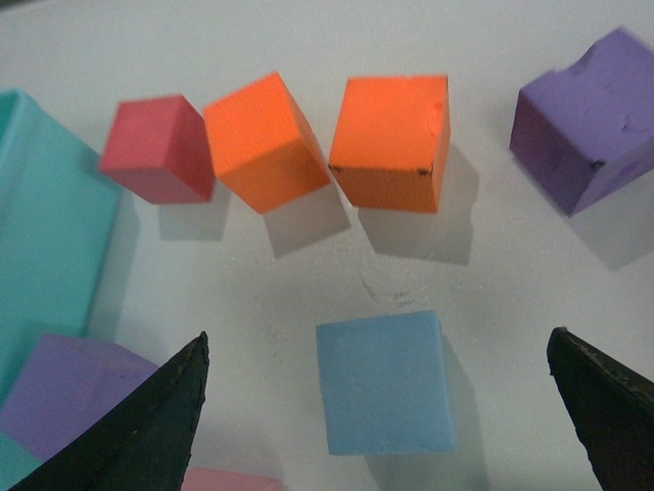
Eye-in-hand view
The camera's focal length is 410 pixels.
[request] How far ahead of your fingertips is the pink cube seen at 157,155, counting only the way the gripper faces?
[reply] ~20.4 centimeters
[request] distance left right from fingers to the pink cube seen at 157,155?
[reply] 12.8 centimeters left
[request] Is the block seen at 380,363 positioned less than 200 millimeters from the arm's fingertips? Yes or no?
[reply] yes
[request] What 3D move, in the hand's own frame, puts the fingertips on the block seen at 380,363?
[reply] 1.6 centimeters right; 6.9 centimeters down; 6.1 centimeters forward
